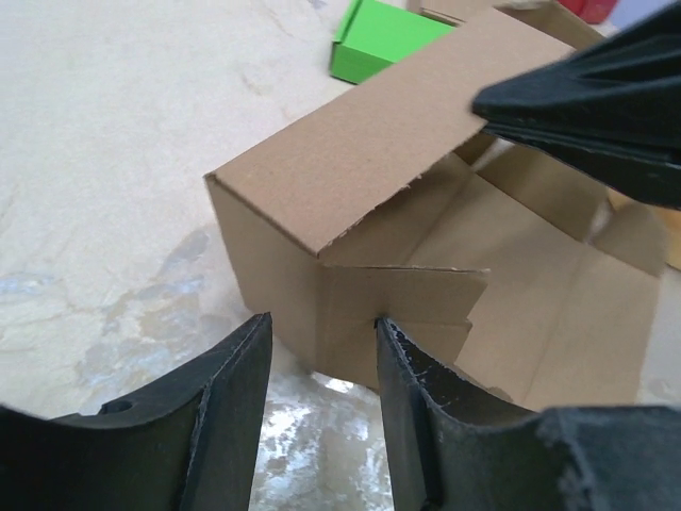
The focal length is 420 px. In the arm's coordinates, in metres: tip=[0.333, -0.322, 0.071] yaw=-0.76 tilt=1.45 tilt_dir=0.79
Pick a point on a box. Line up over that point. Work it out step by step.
Box: pixel (348, 196)
Where the gripper would land: (324, 327)
Gap right in the picture ≈ 0.001 m
Gap up in the picture ≈ 0.027 m
Picture right, in the arm's axes = (cos(yaw), sin(yaw)) = (cos(-0.76), sin(-0.76)) = (0.725, -0.689)
Picture up, in the arm's axes = (-sin(yaw), cos(yaw)) = (0.689, 0.725)
Move = gap right * picture right + gap up * picture up = 0.001 * (0.725, -0.689) + 0.027 * (0.689, 0.725) = (0.019, 0.019) m
New position = tip + move = (0.333, -0.322) + (0.019, 0.019) = (0.352, -0.303) m
Distance to move = sqrt(0.019^2 + 0.019^2) = 0.027 m
Already lined up (within 0.02 m)? 0.027 >= 0.02, so no
